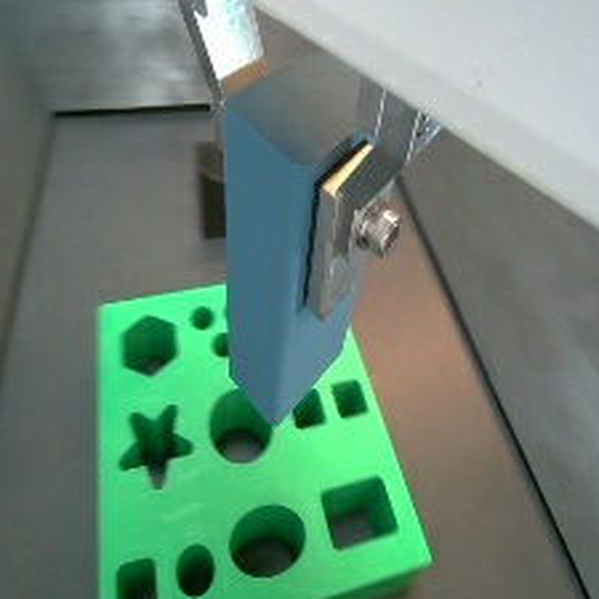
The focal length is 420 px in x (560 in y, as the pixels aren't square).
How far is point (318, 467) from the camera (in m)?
0.327
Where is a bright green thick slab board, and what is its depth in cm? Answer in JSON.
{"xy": [203, 552], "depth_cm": 30.0}
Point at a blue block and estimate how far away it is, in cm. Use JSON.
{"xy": [286, 131], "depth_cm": 11.7}
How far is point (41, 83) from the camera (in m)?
0.609
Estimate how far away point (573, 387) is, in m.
0.384
